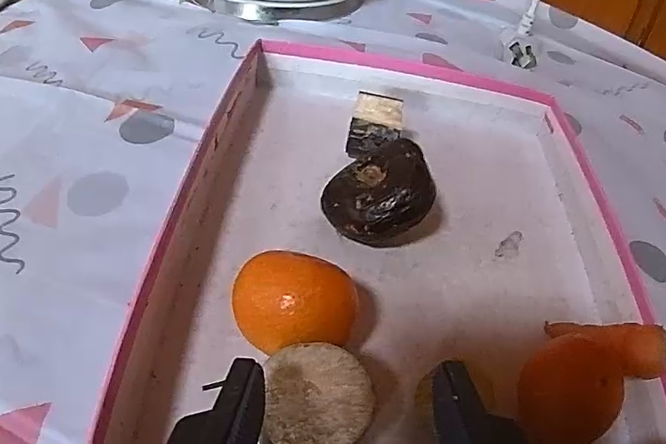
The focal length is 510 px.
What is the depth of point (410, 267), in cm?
21.3
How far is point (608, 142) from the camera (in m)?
0.324
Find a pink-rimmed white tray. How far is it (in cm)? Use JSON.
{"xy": [504, 197], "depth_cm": 25.8}
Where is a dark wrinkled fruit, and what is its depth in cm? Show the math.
Pixel: (380, 194)
Endpoints: (335, 228), (426, 165)
Size in the image = √((426 - 335)² + (228 - 165)²) = 111 px
Physical size ≈ 4.6 cm
Depth = focal length · physical size / size in the image = 510 · 4.6 / 111 = 21.1 cm
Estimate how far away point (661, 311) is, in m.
0.223
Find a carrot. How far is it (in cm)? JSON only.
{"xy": [638, 346], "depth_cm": 15.6}
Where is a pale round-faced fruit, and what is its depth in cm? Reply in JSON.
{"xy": [320, 402], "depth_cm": 13.6}
